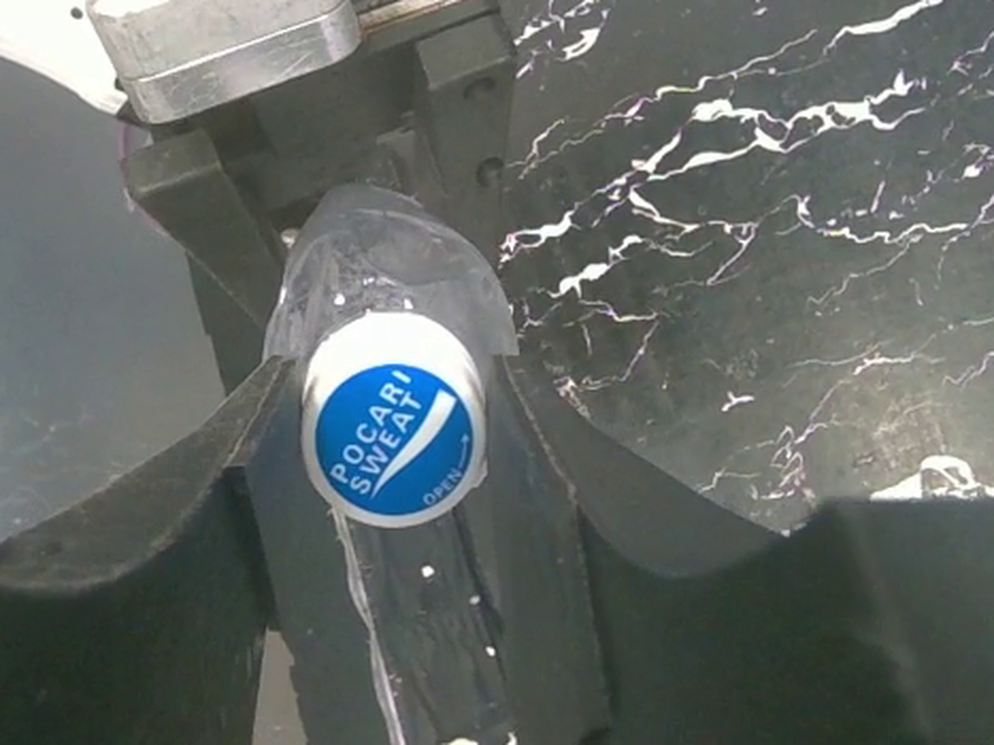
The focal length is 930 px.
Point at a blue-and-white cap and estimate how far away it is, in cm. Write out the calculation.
Pixel: (390, 401)
Opposite edges: (393, 313), (393, 526)
Span in pixels = 526 - 313 = 213 px
True span ~ 3.3 cm
Depth = focal length * true span / span in pixels = 930 * 3.3 / 213 = 14.4 cm
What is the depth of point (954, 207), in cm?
45.7
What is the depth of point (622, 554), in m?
0.069
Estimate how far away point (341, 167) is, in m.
0.247
